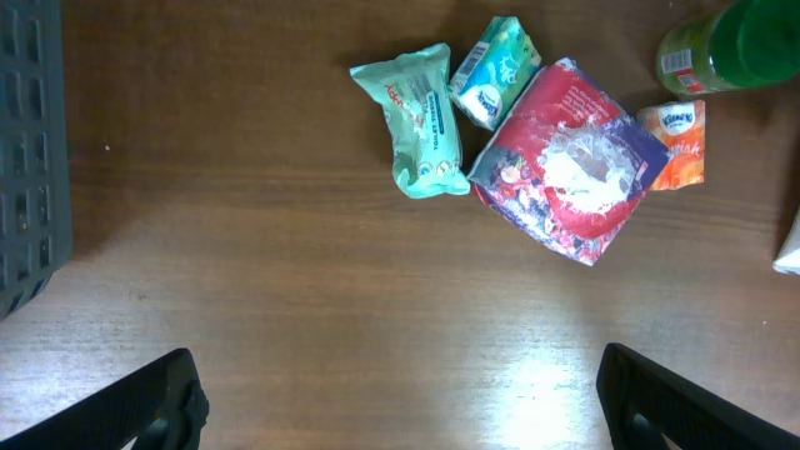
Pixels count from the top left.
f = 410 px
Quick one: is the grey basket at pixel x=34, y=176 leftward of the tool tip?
yes

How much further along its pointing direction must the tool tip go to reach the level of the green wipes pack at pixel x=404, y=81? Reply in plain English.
It's 0.259 metres.

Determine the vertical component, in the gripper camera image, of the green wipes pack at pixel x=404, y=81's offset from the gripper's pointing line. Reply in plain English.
Should be 0.035 metres up.

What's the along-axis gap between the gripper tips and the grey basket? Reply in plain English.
Close to 0.193 metres.

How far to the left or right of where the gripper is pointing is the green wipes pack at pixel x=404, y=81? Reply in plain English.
Best guess: 0.003 metres to the right.

